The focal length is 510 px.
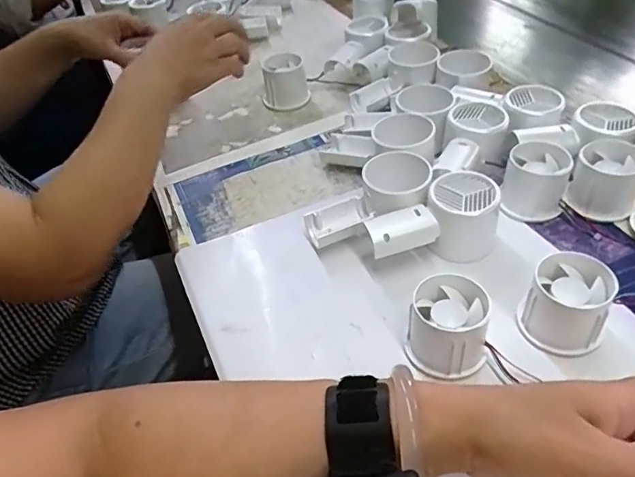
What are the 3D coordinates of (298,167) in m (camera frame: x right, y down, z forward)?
(-0.020, -0.076, 0.551)

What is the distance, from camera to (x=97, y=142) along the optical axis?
1.463ft

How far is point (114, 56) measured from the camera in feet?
2.267

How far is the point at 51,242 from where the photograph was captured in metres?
0.405

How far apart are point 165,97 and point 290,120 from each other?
18.2cm

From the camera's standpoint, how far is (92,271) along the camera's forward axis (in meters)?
0.422

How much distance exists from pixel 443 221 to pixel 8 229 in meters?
0.342

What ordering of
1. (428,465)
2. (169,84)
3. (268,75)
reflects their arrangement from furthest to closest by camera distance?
(268,75) > (169,84) > (428,465)

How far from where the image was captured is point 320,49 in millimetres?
764

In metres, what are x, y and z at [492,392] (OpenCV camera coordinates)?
(0.090, 0.080, 0.265)

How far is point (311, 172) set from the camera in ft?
1.772

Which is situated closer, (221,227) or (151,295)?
(221,227)

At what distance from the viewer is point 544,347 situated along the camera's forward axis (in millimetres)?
374

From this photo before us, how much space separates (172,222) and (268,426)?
280mm

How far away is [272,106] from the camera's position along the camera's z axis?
63.0cm

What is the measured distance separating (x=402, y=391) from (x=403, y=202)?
186 mm

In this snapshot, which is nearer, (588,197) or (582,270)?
(582,270)

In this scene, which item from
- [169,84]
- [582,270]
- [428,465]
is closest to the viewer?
[428,465]

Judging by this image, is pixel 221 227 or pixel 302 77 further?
pixel 302 77

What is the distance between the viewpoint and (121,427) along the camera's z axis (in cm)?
28.4

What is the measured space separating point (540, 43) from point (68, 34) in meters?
2.509

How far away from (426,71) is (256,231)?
0.281 m

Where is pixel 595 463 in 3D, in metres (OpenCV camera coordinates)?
(0.126, 0.102, 0.233)
